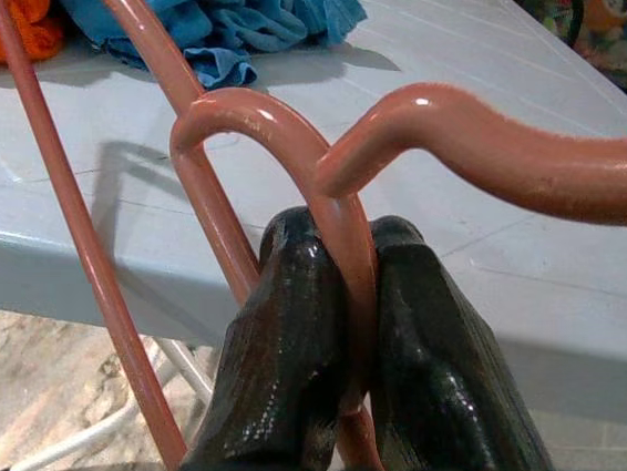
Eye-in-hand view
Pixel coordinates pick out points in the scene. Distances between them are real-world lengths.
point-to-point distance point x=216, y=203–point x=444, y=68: 32.8 centimetres
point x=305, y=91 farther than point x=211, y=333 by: 12.4 centimetres
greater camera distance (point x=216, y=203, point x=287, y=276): point x=216, y=203
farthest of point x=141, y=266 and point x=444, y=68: point x=444, y=68
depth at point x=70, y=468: 75.7 centimetres
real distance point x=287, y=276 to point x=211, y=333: 10.1 centimetres
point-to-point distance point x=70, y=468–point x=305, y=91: 79.0 centimetres
